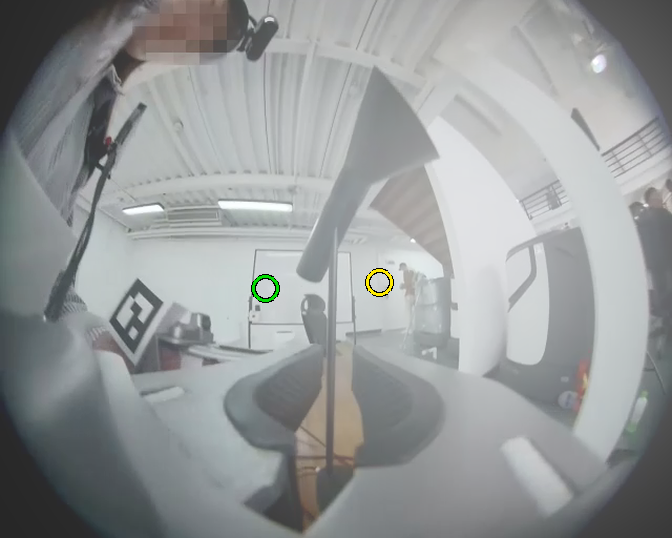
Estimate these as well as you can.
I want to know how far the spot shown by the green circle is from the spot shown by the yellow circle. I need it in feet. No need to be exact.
9 ft

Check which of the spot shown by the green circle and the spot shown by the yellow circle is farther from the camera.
the spot shown by the yellow circle

